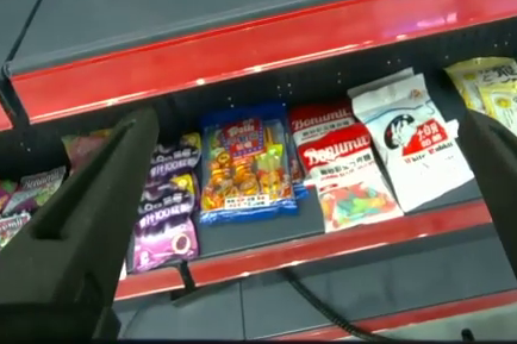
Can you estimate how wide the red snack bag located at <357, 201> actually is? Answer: 10.7 cm
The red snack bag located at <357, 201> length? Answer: 16.4 cm
